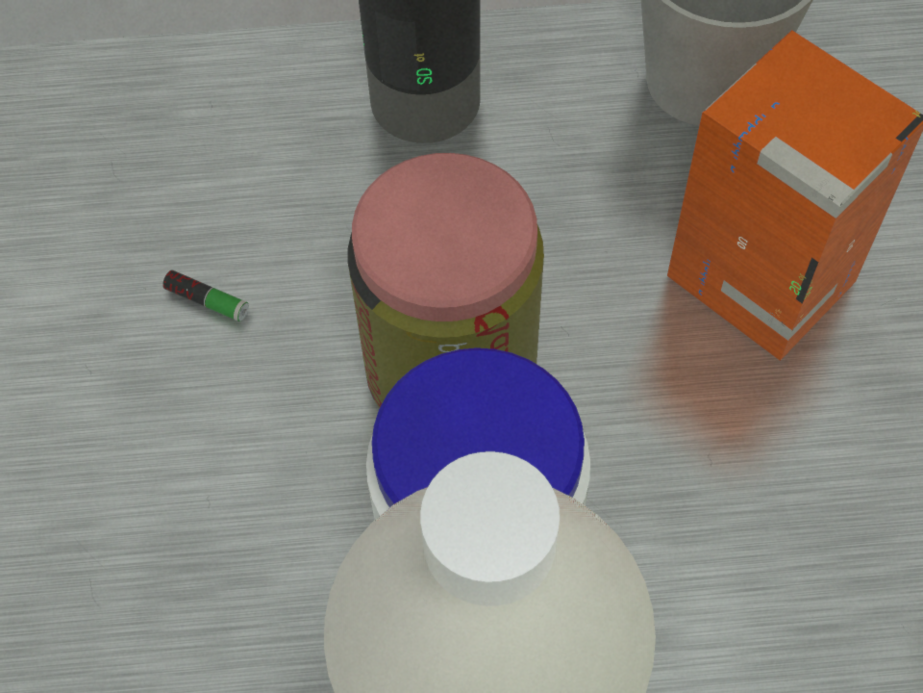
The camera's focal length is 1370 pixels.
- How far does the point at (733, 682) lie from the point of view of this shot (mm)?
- The point at (733, 682) is at a depth of 590 millimeters.
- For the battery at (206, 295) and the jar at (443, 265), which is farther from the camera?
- Of the battery at (206, 295) and the jar at (443, 265), the one with the larger depth is the battery.
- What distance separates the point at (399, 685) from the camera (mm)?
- The point at (399, 685) sits 333 millimeters from the camera.
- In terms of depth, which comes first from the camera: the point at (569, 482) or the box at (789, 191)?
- Out of the point at (569, 482) and the box at (789, 191), closest to the camera is the point at (569, 482).
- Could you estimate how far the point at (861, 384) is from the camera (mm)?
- In this image, the depth of the point at (861, 384) is roughly 659 millimeters.
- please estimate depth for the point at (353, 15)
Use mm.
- The camera sees the point at (353, 15) at a depth of 1782 millimeters.
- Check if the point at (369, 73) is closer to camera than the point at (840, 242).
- No
